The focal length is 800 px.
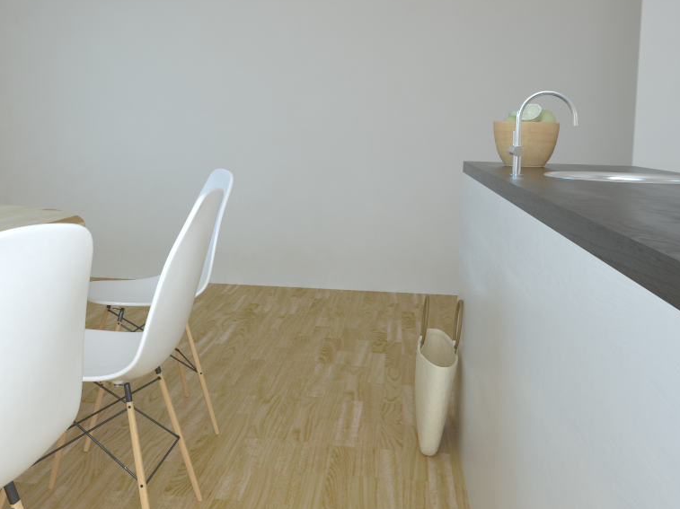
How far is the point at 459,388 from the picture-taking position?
2.78 metres

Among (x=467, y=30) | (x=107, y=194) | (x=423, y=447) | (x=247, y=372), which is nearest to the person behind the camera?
(x=423, y=447)

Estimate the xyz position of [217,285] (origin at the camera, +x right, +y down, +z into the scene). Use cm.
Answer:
(-81, 21, 527)

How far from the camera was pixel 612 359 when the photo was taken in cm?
87

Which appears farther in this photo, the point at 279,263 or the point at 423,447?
the point at 279,263

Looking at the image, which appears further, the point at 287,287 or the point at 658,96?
the point at 287,287

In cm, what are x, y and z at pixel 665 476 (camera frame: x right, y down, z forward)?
(27, 19, 70)

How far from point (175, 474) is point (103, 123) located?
133 inches

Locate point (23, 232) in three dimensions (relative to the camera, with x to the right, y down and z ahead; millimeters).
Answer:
(-452, -32, 1118)

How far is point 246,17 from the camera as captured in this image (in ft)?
16.6

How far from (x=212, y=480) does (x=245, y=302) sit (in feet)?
7.95

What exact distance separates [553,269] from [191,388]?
228cm

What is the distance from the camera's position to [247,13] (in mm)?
5059

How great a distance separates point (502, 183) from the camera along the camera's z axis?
1801 millimetres

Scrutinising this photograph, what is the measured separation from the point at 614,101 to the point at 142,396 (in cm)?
345

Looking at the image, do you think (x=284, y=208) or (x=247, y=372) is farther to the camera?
(x=284, y=208)

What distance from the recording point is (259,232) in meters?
5.28

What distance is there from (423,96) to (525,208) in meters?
3.70

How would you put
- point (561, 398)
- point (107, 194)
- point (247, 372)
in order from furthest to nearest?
point (107, 194)
point (247, 372)
point (561, 398)

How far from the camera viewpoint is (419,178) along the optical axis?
5.14 meters

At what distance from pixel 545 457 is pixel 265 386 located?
2.15 m

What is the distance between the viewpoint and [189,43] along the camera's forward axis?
5117mm

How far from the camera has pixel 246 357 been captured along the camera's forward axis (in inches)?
145
